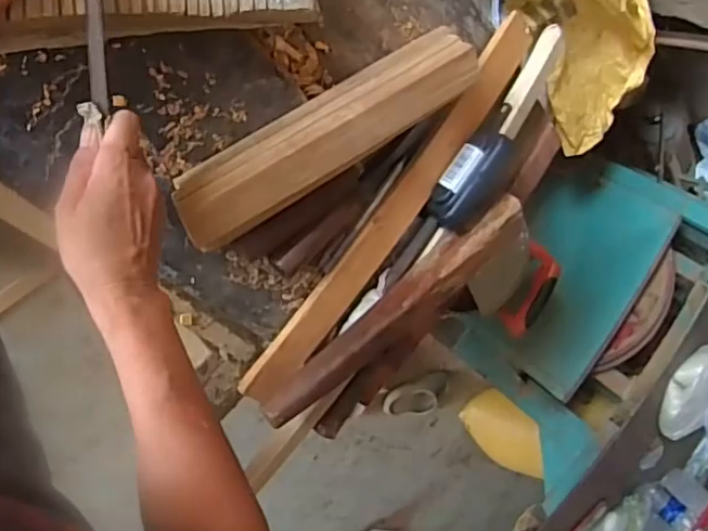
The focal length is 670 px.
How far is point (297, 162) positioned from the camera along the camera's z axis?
514 millimetres

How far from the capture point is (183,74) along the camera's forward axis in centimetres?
48.2

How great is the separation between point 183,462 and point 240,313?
233 mm

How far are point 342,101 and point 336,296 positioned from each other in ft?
0.656

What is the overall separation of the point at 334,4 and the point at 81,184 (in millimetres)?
272

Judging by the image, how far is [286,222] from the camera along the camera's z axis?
0.554 m

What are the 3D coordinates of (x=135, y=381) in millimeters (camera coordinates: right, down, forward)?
(-133, 73, 394)

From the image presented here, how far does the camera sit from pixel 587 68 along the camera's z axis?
53.27 inches

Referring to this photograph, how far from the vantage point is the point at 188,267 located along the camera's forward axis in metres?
0.559

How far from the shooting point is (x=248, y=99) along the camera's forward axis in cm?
52.1

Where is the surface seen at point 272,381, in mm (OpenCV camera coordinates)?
(-77, 112, 644)

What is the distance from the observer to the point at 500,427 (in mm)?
2491

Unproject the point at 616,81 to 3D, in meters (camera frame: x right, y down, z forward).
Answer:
(0.607, -0.380, 1.366)

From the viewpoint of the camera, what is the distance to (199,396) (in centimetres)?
41.1

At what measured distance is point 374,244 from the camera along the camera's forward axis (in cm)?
65.4
